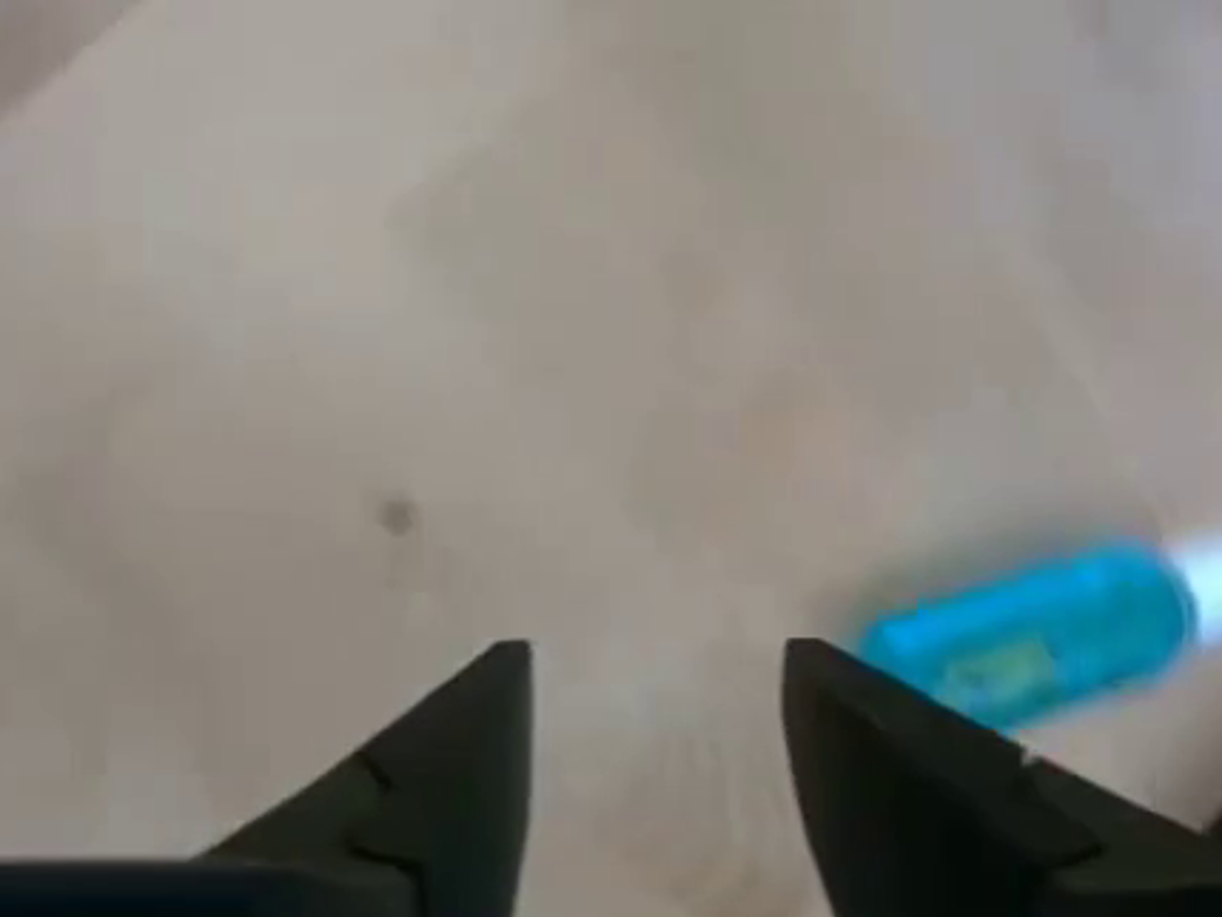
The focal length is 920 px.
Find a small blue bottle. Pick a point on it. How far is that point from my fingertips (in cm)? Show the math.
Where the fingertips would meet: at (658, 672), depth ≈ 10.9 cm
Small blue bottle: at (1066, 630), depth ≈ 20.5 cm
Forward = object depth - fingertip depth = 20.5 - 10.9 = 9.6 cm
Right of the fingertips ≈ 10.1 cm
Down from the fingertips ≈ 0.7 cm
Straight-line distance = √(forward² + right² + down²) = √(9.6² + 10.1² + 0.7²) = 14.0 cm
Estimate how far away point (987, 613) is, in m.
0.20
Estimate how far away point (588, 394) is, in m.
0.18
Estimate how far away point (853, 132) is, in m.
0.18
